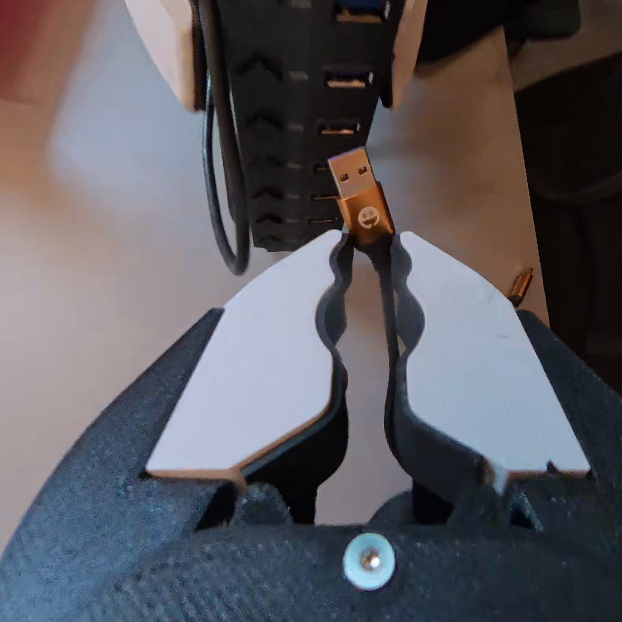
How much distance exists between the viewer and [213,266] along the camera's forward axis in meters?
0.265

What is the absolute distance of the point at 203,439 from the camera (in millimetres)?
73

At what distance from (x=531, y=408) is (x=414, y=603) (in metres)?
0.037

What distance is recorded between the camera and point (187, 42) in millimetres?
113

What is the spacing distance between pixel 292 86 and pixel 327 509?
0.236 m

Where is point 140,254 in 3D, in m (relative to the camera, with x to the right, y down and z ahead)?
(-0.094, -0.035, 0.262)

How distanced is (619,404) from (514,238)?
0.240m

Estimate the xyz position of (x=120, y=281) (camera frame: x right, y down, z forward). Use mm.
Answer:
(-104, -19, 261)

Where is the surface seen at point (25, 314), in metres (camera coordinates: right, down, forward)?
(-0.149, -0.001, 0.257)

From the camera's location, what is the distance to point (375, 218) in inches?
5.17

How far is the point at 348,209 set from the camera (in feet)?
0.433

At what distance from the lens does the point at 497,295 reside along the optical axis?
94mm

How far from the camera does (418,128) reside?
27.5cm

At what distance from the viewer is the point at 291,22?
0.104 metres

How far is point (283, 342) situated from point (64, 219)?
0.725ft

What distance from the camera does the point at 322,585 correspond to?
0.052m
